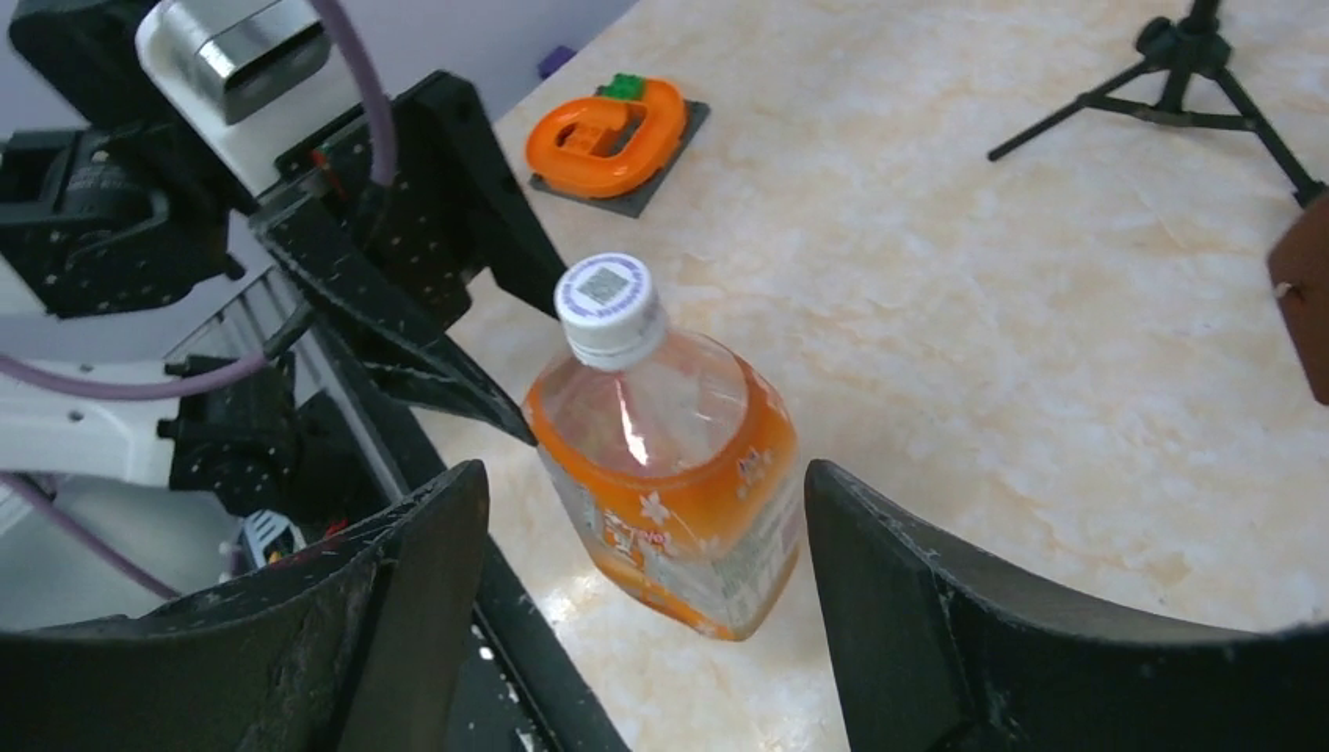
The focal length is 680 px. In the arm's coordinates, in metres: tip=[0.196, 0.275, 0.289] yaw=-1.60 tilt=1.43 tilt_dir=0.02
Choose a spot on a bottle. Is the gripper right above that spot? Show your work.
Bottle: pixel (676, 470)
Spot straight below the gripper: (809, 665)
Gap right in the picture: about -0.012 m
Gap up in the picture: about 0.029 m
Picture right, in the arm's axes = (cos(yaw), sin(yaw)) = (cos(-1.60), sin(-1.60)) = (-0.029, -1.000)
Picture up, in the arm's axes = (-sin(yaw), cos(yaw)) = (1.000, -0.029)
Move = gap right * picture right + gap up * picture up = -0.012 * (-0.029, -1.000) + 0.029 * (1.000, -0.029) = (0.029, 0.011) m
Target = tip + move = (0.196, 0.275) + (0.029, 0.011) = (0.225, 0.286) m
Length of the move = sqrt(0.029^2 + 0.011^2) = 0.031 m
Lined up (within 0.02 m)? 0.031 >= 0.02, so no
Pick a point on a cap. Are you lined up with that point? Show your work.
Cap: pixel (605, 306)
Spot straight below the gripper: (809, 665)
Gap right in the picture: about -0.017 m
Gap up in the picture: about 0.058 m
Picture right, in the arm's axes = (cos(yaw), sin(yaw)) = (cos(-1.60), sin(-1.60)) = (-0.029, -1.000)
Picture up, in the arm's axes = (-sin(yaw), cos(yaw)) = (1.000, -0.029)
Move = gap right * picture right + gap up * picture up = -0.017 * (-0.029, -1.000) + 0.058 * (1.000, -0.029) = (0.058, 0.015) m
Target = tip + move = (0.196, 0.275) + (0.058, 0.015) = (0.254, 0.290) m
Length of the move = sqrt(0.058^2 + 0.015^2) = 0.060 m
Lined up (within 0.02 m)? 0.060 >= 0.02, so no
